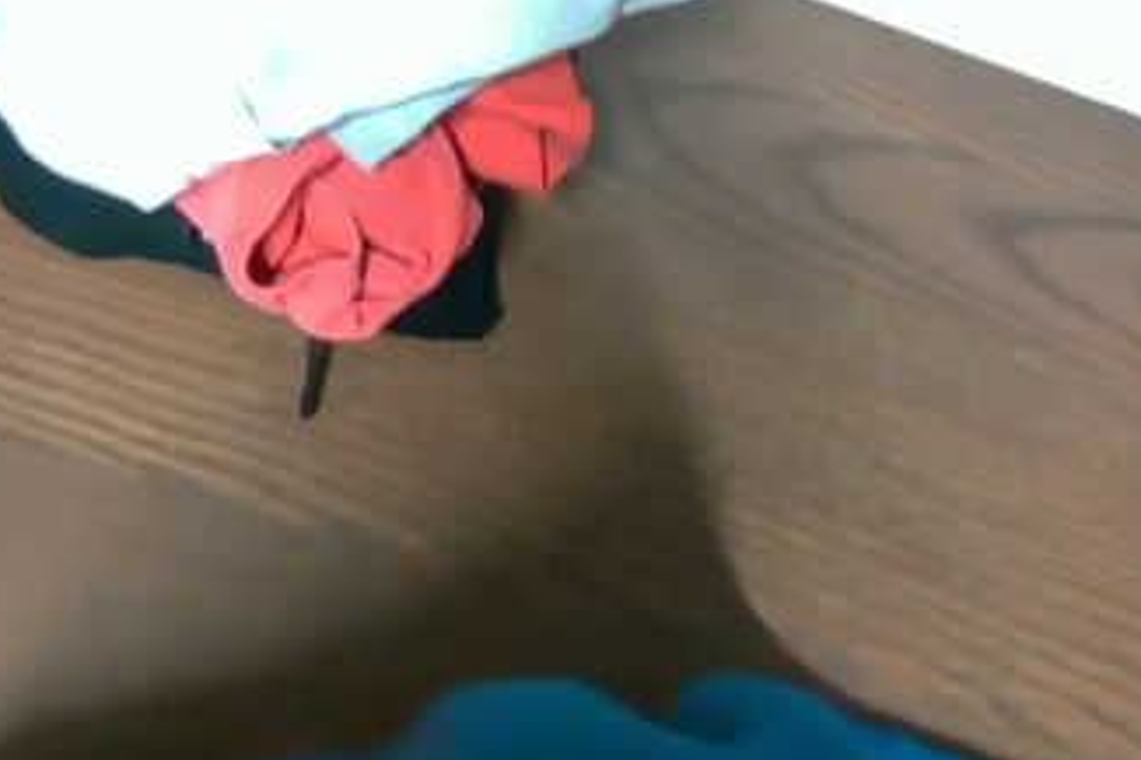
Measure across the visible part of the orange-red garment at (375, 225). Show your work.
Actual span ≈ 13.9 cm
Edge pixels: (226, 275), (574, 159)
Apparent span = √((574 − 226)² + (275 − 159)²) = 367 px
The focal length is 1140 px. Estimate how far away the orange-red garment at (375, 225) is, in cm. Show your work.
Depth = focal length × actual span ÷ apparent span = 1140 × 13.9 ÷ 367 = 43.2 cm
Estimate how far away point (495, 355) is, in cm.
51.2
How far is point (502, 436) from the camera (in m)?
0.503
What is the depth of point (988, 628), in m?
0.521
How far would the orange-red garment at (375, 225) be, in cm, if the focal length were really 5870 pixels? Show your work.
Depth = focal length × actual span ÷ apparent span = 5870 × 13.9 ÷ 367 = 222.3 cm
